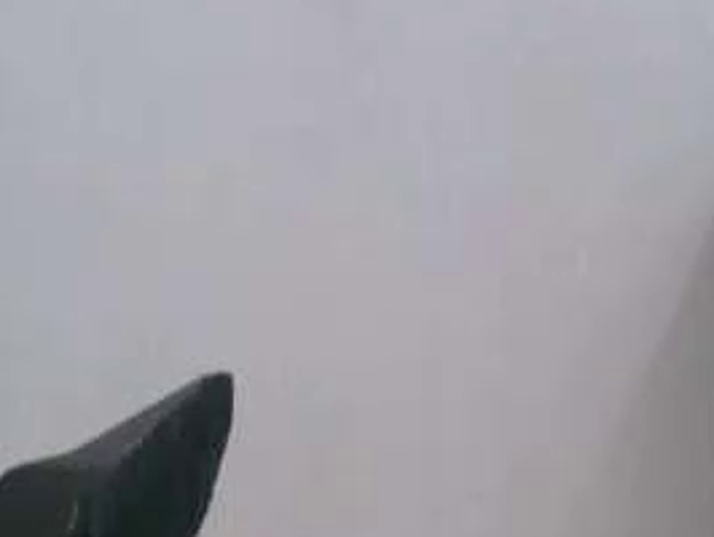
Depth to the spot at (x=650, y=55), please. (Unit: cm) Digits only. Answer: 48.4
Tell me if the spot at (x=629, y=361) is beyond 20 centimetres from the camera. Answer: yes
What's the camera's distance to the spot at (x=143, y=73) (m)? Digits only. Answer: 0.554
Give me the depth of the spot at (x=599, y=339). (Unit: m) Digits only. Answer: 0.497
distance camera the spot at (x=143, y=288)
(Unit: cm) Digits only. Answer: 56.1
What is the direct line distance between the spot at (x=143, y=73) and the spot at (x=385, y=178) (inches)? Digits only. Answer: 5.9
